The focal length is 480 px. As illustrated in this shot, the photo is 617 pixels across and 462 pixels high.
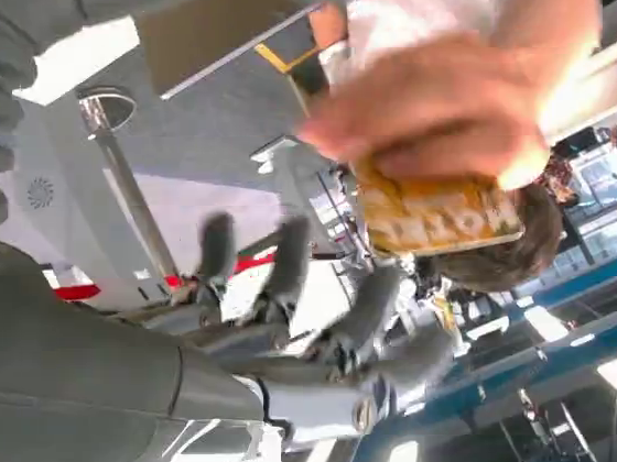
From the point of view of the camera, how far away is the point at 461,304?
2045 mm

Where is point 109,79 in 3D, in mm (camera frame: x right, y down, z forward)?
(-847, -647, 2086)

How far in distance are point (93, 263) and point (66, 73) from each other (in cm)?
92.7

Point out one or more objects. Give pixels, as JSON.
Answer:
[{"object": "yellow printed card", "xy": [436, 210]}]

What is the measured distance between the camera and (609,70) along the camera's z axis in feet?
8.38

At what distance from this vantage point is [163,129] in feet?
8.94

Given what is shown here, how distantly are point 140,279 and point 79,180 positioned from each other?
0.37 m

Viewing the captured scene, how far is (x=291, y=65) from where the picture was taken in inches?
104.84

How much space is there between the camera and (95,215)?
4.845 ft

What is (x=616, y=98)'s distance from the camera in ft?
8.34

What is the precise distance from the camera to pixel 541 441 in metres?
1.97

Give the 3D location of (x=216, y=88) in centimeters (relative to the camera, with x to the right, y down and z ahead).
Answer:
(-48.2, -75.2, 255.8)

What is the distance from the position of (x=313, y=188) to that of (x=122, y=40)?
3.79 m

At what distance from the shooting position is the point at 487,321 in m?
1.97
